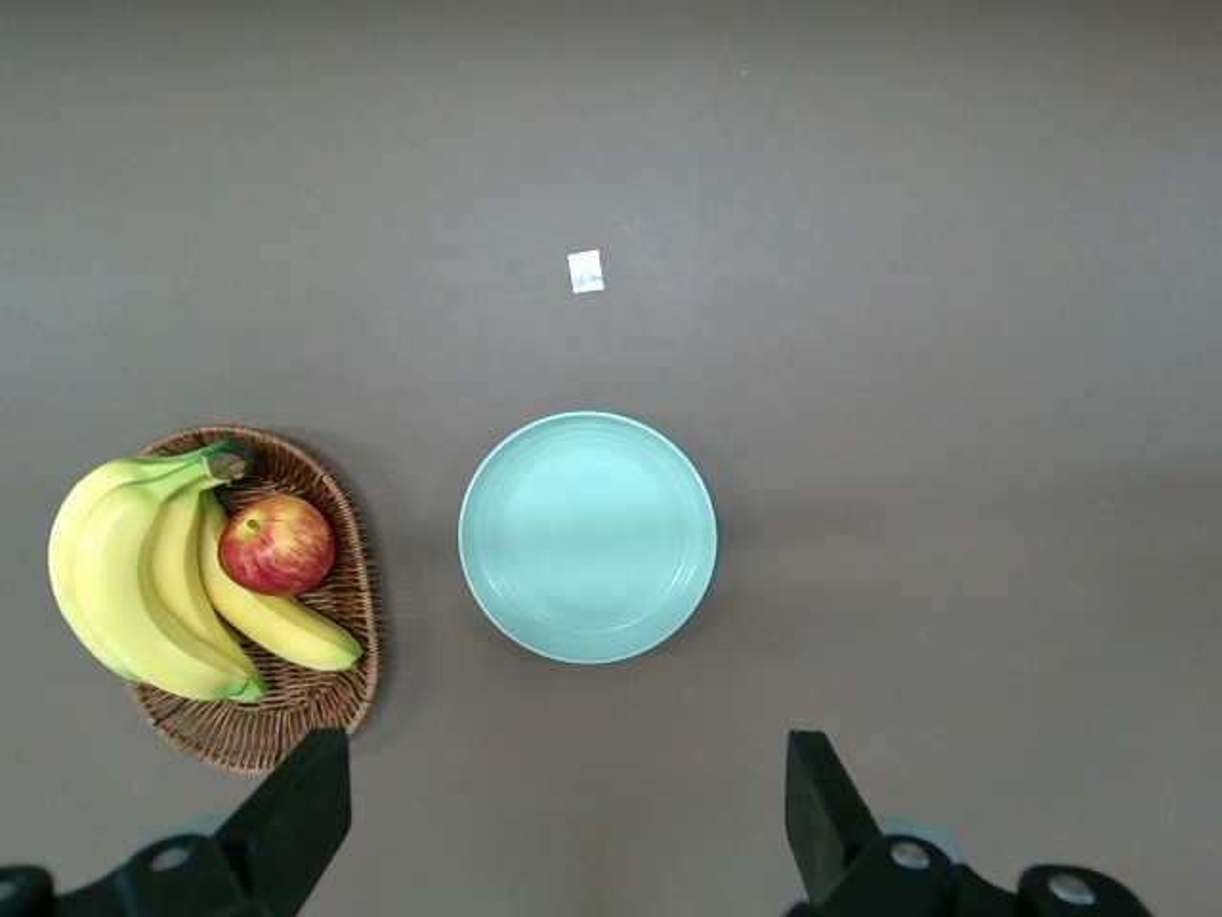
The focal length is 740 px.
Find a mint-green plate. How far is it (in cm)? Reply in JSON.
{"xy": [587, 524], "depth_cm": 58.7}
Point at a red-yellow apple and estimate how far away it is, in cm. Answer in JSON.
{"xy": [277, 545], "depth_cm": 52.1}
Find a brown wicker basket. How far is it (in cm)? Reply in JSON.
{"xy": [235, 736], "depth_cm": 60.1}
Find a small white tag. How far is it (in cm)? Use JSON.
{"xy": [587, 262], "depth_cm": 56.3}
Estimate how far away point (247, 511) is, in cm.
54.2
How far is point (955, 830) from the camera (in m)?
0.62
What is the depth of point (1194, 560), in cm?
58.6
